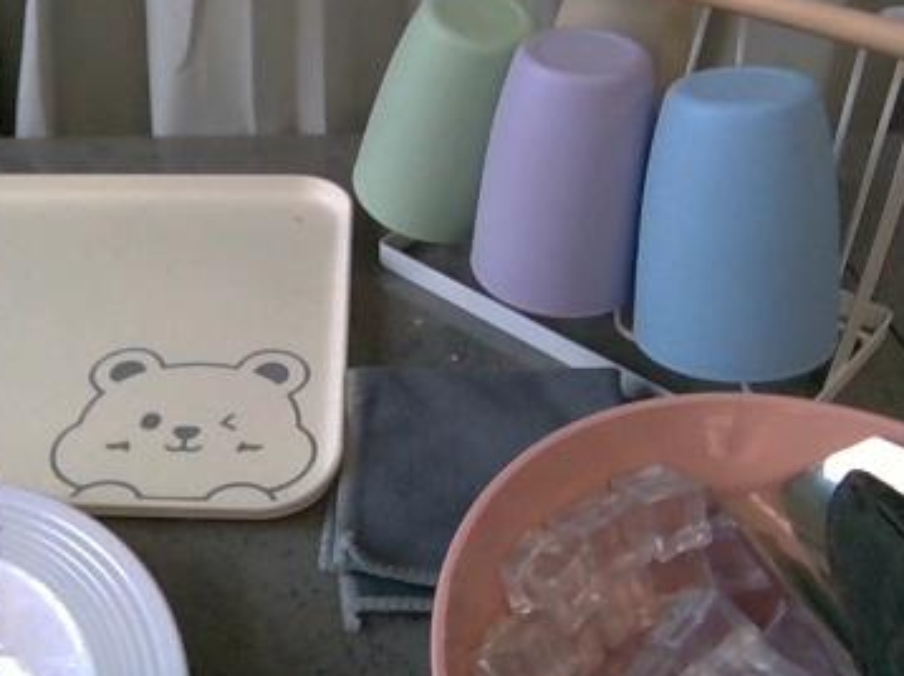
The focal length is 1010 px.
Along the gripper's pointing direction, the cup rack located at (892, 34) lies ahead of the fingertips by 29.0 cm.
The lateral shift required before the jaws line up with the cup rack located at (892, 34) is 20.0 cm to the right.
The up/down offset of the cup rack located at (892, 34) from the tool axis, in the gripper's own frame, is 3.9 cm down.
